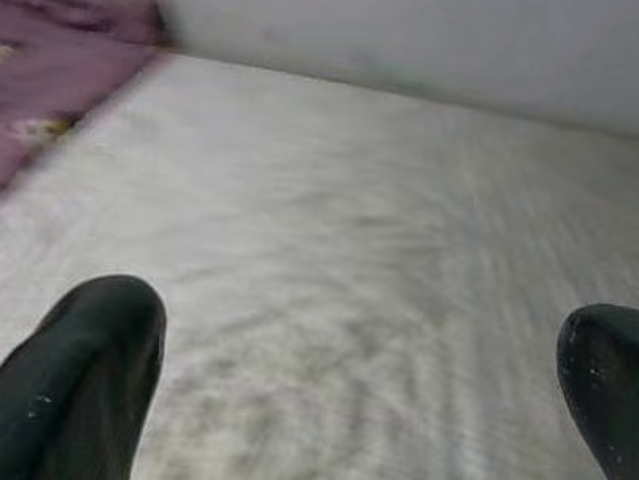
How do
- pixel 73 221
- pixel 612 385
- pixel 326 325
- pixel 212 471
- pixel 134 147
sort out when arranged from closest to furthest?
pixel 612 385, pixel 212 471, pixel 326 325, pixel 73 221, pixel 134 147

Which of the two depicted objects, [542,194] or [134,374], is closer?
[134,374]

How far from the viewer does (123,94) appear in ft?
3.653

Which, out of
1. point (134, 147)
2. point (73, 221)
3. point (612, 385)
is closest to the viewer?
point (612, 385)

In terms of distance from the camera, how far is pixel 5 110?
0.932 m

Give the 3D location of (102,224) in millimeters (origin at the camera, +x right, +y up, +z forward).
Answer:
(-263, 17, 778)

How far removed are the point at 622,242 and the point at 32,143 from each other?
2.783ft

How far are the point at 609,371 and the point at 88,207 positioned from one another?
79.1 cm

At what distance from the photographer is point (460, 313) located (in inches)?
28.78

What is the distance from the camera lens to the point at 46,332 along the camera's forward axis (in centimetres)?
7.8

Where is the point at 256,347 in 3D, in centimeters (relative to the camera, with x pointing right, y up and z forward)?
(-6.4, -10.7, 63.3)

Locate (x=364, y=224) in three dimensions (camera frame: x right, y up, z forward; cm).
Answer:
(5.9, 1.9, 86.7)

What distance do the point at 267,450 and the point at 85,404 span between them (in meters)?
0.484

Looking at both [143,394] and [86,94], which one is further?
[86,94]

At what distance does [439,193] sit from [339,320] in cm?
37.1

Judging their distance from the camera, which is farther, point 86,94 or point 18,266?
point 86,94

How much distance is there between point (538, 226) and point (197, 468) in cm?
64.3

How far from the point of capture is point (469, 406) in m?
0.606

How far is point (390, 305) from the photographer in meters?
0.722

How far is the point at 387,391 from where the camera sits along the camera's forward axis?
606mm

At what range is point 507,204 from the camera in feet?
3.252

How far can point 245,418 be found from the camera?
55.3 centimetres

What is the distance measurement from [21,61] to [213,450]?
0.836 metres
